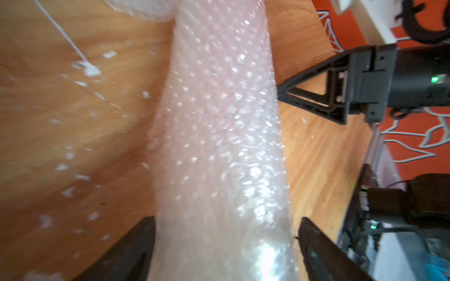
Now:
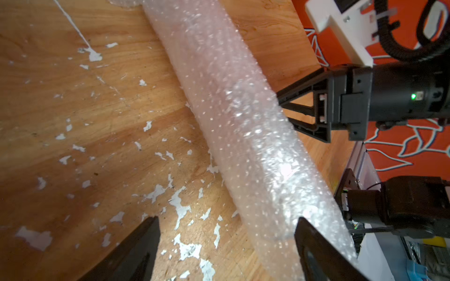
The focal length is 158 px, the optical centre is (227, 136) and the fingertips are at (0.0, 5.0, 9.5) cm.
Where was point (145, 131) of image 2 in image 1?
[153, 149]
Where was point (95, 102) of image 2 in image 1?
[96, 124]
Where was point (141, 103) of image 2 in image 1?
[147, 118]
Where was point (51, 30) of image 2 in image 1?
[41, 45]
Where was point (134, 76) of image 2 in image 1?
[137, 88]
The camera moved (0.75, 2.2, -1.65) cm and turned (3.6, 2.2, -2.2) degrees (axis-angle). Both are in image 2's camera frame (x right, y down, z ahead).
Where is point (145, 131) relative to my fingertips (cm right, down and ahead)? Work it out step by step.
Match in image 1: (153, 149)
Lens distortion: small
With the camera's turn undone = (153, 149) rotated by (-3.6, -2.2, 2.2) degrees = (144, 156)
Parallax in y = 156 - 131 = 25 px
Pixels from centre = 156 - 136 = 20 px
Depth = (focal length * move down - pixels from centre * move ahead) / parallax = (158 * 2.2 - 20 * (-1.65)) / 25 = (347.6 - (-33)) / 25 = 380.6 / 25 = 15.2 cm
Right of the camera = (x - centre x) * depth / focal length = (145 - 227) * 15.2 / 158 = -7.9 cm
Down from the camera = (y - centre y) * depth / focal length = (131 - 136) * 15.2 / 158 = -0.5 cm
From the fingertips = (right, down, depth) - fingertips = (-7.9, -0.5, 15.2) - (0.0, 5.0, 9.5) = (-7.9, -5.5, 5.7) cm
Is that point where the fingertips would close? no
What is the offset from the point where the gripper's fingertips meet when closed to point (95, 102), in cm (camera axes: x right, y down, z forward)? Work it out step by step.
Match in image 1: (96, 124)
Lens distortion: small
With the camera's turn undone = (96, 124) rotated by (-3.6, -2.2, 2.2) degrees = (86, 128)
Parallax in y = 128 - 102 = 26 px
Pixels from centre = 128 - 136 = -8 px
Depth = (focal length * move down - pixels from centre * move ahead) / parallax = (158 * 2.2 - (-8) * (-1.65)) / 26 = (347.6 - 13.2) / 26 = 334.4 / 26 = 12.9 cm
Right of the camera ≈ -10.8 cm
Down from the camera ≈ -2.6 cm
From the fingertips = (right, down, depth) - fingertips = (-10.8, -2.6, 12.9) - (0.0, 5.0, 9.5) = (-10.8, -7.6, 3.4) cm
Is that point where the fingertips would close? no
